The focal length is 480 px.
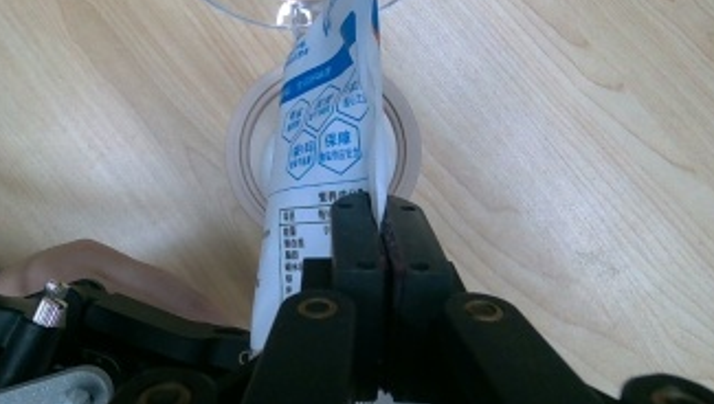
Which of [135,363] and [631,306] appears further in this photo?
[631,306]

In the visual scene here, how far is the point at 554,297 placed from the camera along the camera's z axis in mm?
286

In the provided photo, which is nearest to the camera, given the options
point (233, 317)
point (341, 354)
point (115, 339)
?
point (341, 354)

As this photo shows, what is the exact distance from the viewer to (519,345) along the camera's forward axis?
0.221 ft

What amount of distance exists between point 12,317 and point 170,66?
204mm

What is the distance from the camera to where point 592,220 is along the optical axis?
288 mm

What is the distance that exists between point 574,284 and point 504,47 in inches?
5.77

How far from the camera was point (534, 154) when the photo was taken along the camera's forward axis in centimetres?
28.9

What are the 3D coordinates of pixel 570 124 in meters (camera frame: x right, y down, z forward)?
(0.126, -0.046, 0.290)

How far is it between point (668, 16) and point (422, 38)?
146 millimetres

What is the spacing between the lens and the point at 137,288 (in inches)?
6.74

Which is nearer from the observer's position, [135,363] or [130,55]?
[135,363]

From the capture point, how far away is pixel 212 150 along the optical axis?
0.282 m

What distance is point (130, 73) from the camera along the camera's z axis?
28.2 centimetres

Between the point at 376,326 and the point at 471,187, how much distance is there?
215 millimetres

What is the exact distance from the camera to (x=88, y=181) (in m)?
0.279

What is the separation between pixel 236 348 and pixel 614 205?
0.802 feet

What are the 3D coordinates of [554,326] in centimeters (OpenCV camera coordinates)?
(11.6, 7.4, 28.5)

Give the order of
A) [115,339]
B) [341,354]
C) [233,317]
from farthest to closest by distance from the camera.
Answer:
[233,317] → [115,339] → [341,354]

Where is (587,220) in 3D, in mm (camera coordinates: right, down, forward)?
(136, 11, 288)

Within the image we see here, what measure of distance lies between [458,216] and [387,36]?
4.53 inches

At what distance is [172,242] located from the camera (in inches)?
10.98

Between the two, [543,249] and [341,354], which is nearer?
[341,354]
